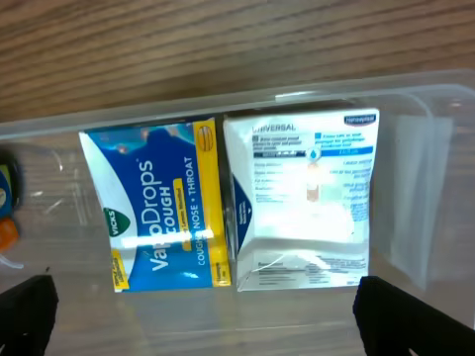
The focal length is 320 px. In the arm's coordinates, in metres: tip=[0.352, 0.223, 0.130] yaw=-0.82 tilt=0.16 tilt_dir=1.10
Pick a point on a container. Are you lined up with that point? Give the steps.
Container: at (442, 176)
Spot straight below the gripper: (211, 192)
Error right in the picture ≈ 0.155 m
Error up in the picture ≈ 0.000 m
Picture right, in the arm's axes = (cos(yaw), sin(yaw)) = (cos(-0.82), sin(-0.82)) = (0.682, -0.731)
Picture up, in the arm's axes = (-sin(yaw), cos(yaw)) = (0.731, 0.682)
Move = error right × picture right + error up × picture up = 0.155 × (0.682, -0.731) + 0.000 × (0.731, 0.682) = (0.106, -0.113) m
Target = tip + move = (0.352, 0.223) + (0.106, -0.113) = (0.458, 0.110) m
Length of the move = √(0.106² + (-0.113)²) = 0.155 m
Lined up (within 0.02 m)? 0.155 ≥ 0.02, so no
